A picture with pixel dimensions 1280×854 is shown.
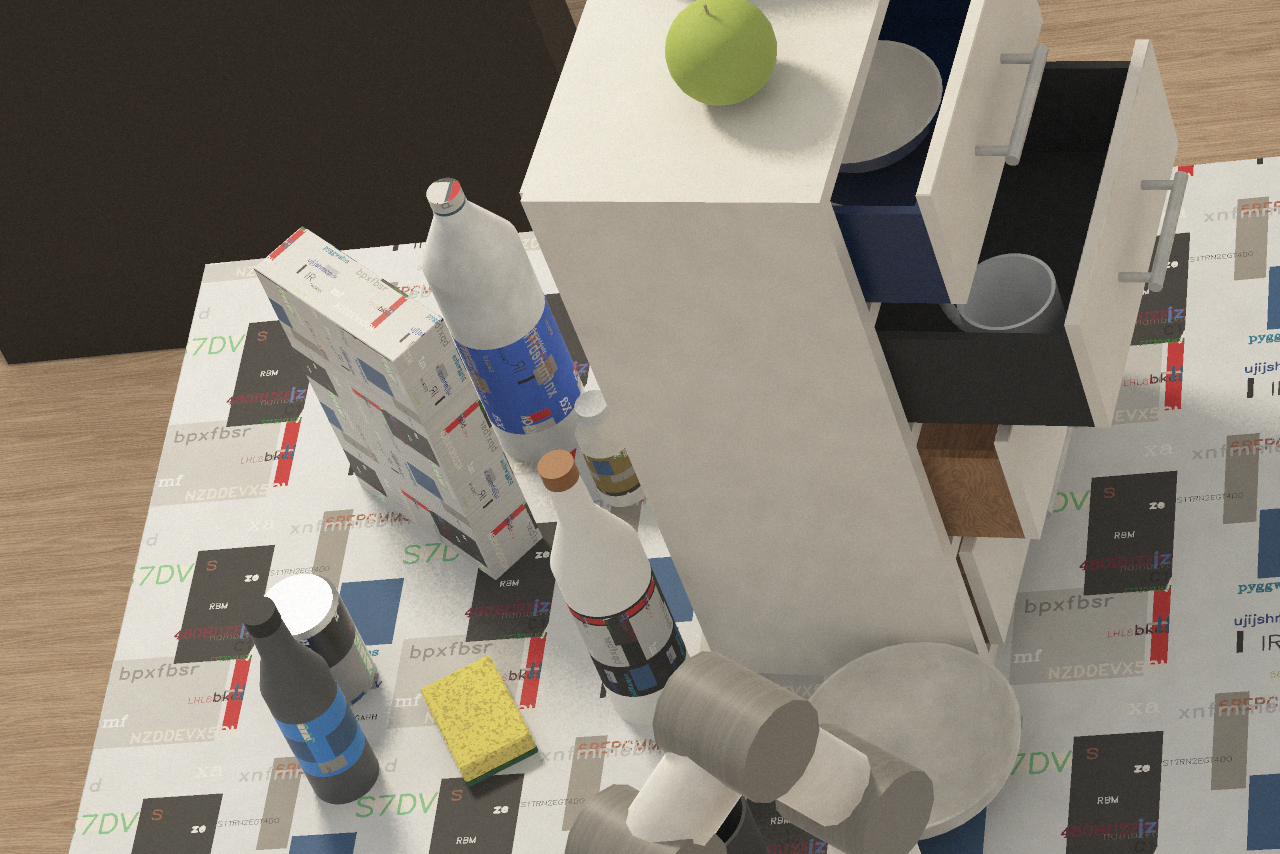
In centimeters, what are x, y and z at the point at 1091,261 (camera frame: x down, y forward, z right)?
(-12.5, 350.7, 34.1)

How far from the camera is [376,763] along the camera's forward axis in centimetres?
393.2

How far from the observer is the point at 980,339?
3.52 metres

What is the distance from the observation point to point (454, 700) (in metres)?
3.93

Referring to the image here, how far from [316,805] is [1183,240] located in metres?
0.91

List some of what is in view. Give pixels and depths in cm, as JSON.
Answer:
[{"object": "sponge", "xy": [479, 720], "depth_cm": 390.9}, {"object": "bowl", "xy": [931, 720], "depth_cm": 380.5}]

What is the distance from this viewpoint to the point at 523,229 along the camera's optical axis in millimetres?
5168

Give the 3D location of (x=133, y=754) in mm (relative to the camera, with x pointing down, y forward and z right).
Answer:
(284, 4023, -439)

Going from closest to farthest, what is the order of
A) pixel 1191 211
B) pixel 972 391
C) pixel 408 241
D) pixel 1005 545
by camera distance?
pixel 972 391, pixel 1005 545, pixel 1191 211, pixel 408 241

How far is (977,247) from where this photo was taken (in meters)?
3.51

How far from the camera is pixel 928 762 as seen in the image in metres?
3.78

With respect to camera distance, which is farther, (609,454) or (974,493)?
(609,454)

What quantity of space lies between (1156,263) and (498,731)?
0.72 m

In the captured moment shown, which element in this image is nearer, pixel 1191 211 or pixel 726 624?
pixel 726 624

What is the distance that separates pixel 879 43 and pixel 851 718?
0.57m

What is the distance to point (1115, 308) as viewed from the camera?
3564 millimetres

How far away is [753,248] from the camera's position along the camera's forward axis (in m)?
3.45

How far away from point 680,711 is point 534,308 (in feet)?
2.35
